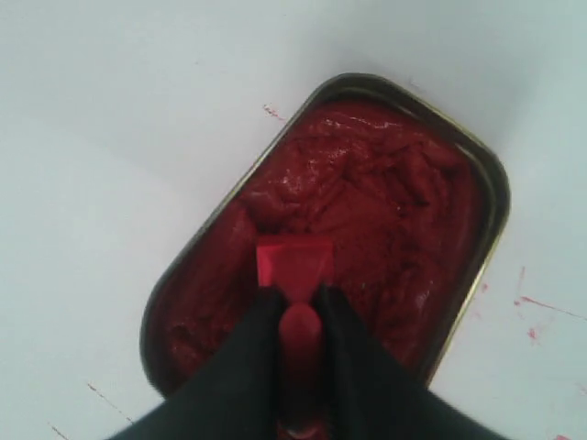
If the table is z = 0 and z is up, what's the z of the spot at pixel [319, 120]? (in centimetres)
1.6 centimetres
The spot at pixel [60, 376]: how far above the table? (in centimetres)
0.0 centimetres
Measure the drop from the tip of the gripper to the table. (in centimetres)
7.3 centimetres
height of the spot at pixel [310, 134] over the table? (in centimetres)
1.7 centimetres
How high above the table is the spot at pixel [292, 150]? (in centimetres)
1.7 centimetres
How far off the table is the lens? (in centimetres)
19.4 centimetres
